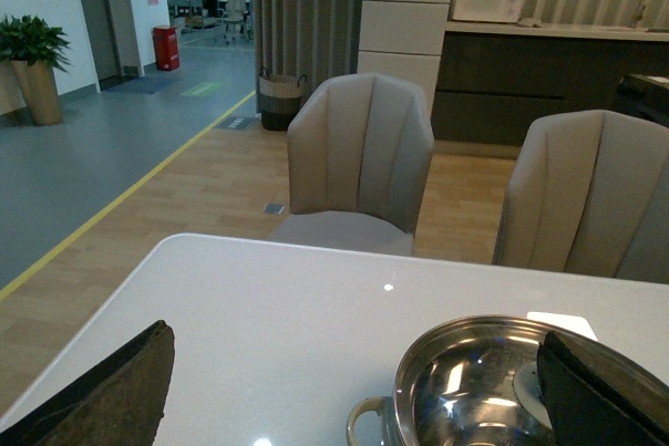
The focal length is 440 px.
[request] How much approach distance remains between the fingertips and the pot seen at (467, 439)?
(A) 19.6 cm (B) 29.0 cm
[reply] A
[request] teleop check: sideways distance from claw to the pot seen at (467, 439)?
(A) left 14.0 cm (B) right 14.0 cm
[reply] B
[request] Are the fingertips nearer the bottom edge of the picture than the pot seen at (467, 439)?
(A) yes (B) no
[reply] B
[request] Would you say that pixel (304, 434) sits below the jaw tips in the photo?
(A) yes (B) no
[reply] A
